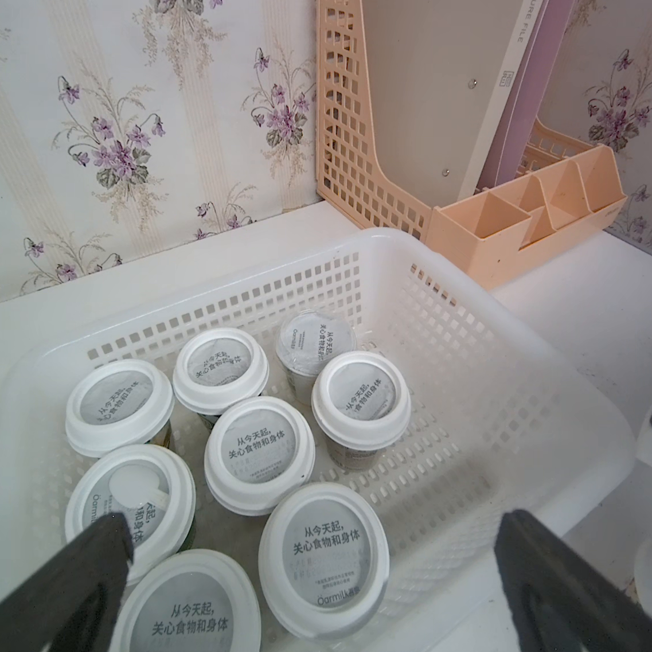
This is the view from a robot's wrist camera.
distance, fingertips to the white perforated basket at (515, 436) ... 0.268 m
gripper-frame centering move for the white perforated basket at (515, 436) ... right 0.159 m; down 0.134 m
